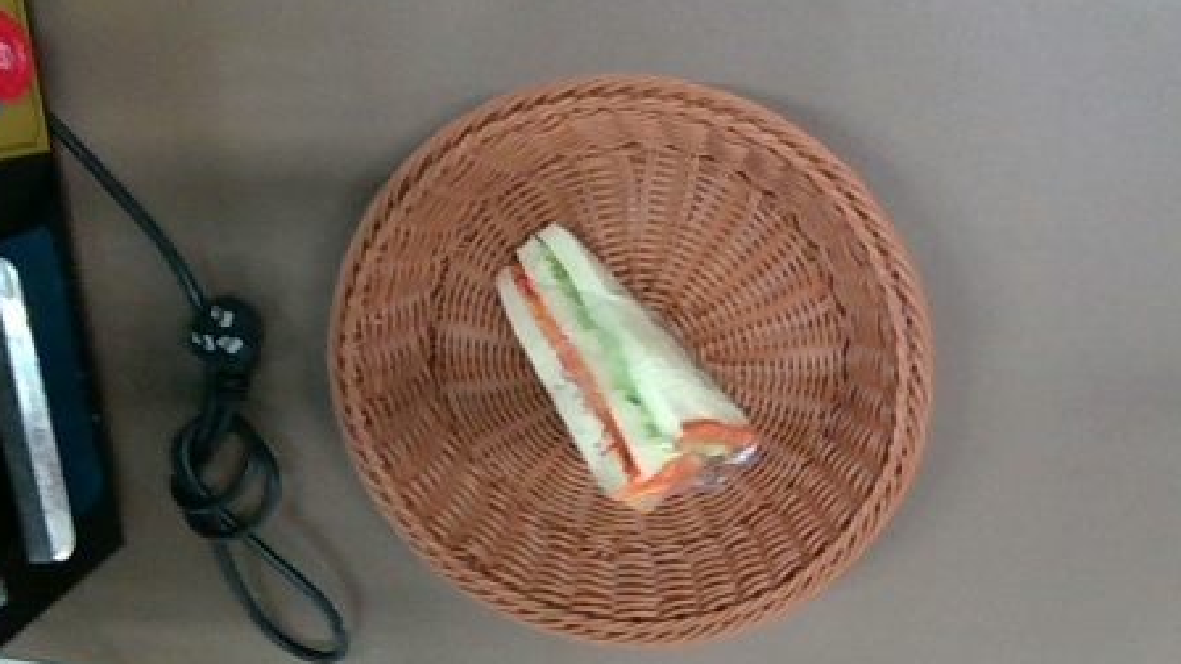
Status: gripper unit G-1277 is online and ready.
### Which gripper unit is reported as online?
The unit reported as online is G-1277.

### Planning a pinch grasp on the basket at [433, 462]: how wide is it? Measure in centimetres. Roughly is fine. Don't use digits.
Twenty-nine centimetres

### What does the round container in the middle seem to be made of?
It seems to be made of woven wicker or a plastic imitation of it.

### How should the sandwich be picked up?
Grip it gently across its sides so the soft bread and filling don't get squashed.

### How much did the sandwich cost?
Can't tell from the photo.

